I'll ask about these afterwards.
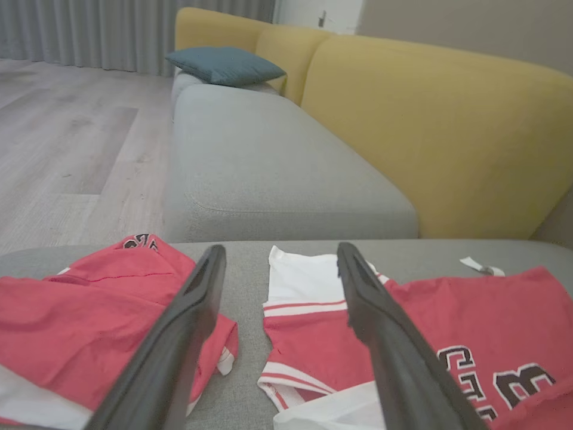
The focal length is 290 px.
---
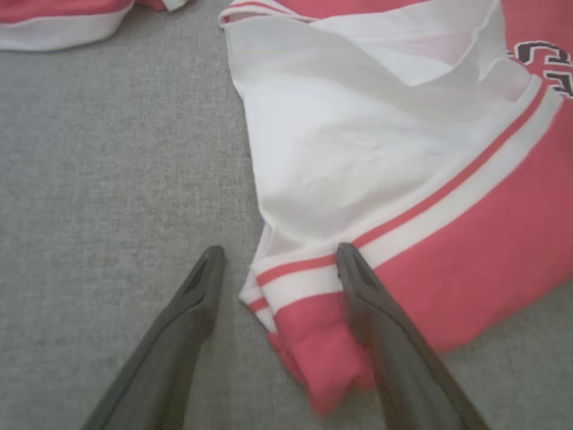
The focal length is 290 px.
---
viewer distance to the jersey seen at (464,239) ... 4.0 inches
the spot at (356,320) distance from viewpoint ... 3.2 inches
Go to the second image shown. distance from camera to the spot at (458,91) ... 4.7 inches
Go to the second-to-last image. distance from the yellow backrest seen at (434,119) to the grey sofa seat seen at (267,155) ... 16.6 inches
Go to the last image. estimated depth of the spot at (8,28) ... 5.1 inches
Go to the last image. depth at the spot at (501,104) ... 4.8 inches
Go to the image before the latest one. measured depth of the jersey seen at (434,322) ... 12.5 inches
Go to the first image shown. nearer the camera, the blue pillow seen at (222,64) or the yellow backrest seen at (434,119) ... the yellow backrest
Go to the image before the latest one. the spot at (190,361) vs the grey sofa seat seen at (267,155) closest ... the spot at (190,361)
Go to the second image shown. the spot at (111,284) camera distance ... 3.6 inches
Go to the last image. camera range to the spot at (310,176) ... 4.1 inches
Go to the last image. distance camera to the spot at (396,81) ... 4.7 inches
